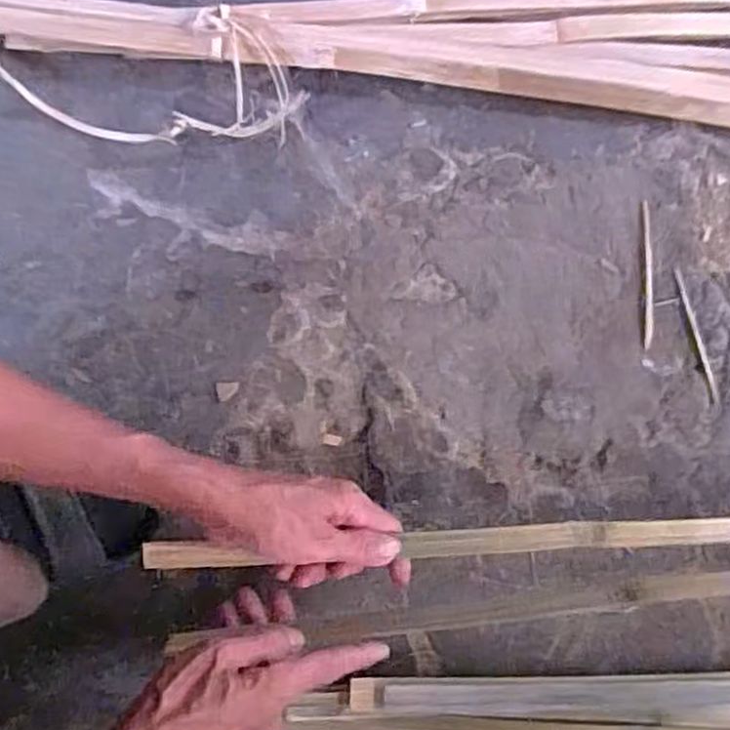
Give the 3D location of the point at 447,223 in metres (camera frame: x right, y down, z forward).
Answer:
(0.068, -0.116, 0.629)

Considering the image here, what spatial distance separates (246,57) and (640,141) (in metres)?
0.335

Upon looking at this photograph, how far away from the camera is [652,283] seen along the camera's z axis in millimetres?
615

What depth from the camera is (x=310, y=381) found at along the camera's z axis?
0.590 meters

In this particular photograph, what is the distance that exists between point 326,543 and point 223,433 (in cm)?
14.6

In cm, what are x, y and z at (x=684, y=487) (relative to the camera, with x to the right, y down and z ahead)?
(24.1, 9.2, 56.3)

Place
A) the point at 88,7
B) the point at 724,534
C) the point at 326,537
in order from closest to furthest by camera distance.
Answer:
the point at 326,537 → the point at 724,534 → the point at 88,7

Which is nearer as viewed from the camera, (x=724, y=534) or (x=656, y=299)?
(x=724, y=534)

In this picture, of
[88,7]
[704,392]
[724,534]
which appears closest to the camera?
[724,534]

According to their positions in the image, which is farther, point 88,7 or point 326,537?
point 88,7

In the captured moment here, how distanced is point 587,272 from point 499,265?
0.071m

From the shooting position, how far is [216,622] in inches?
19.78

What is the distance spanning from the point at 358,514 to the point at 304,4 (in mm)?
432

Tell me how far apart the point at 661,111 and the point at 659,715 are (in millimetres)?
474

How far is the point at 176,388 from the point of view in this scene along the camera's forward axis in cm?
58.5

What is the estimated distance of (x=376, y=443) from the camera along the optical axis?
0.575m

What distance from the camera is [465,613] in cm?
49.4

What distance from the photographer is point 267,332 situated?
1.953 feet

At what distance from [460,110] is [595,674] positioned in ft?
1.494

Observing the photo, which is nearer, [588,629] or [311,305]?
[588,629]

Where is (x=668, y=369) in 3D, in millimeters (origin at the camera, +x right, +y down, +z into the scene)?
(237, 4, 591)

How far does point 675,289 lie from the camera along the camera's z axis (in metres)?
0.610

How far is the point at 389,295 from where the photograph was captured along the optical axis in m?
0.611
